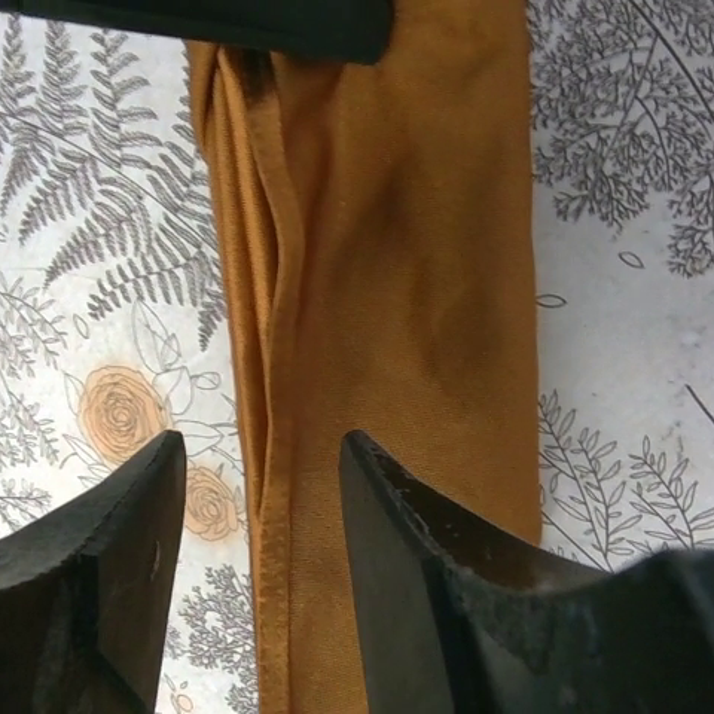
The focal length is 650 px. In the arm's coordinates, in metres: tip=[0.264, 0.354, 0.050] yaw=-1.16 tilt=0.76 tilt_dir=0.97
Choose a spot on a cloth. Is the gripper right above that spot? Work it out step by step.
Cloth: at (371, 156)
Going straight down, the gripper lands at: (302, 414)
Gap right in the picture ≈ 0.014 m
Gap up in the picture ≈ 0.064 m
Picture right, in the arm's axes = (cos(yaw), sin(yaw)) = (cos(-1.16), sin(-1.16)) = (0.399, -0.917)
Picture up, in the arm's axes = (-sin(yaw), cos(yaw)) = (0.917, 0.399)
Move = gap right * picture right + gap up * picture up = 0.014 * (0.399, -0.917) + 0.064 * (0.917, 0.399) = (0.064, 0.013) m
New position = tip + move = (0.264, 0.354) + (0.064, 0.013) = (0.328, 0.367) m
Length of the move = sqrt(0.064^2 + 0.013^2) = 0.065 m
Lined up (within 0.02 m)? 0.065 >= 0.02, so no
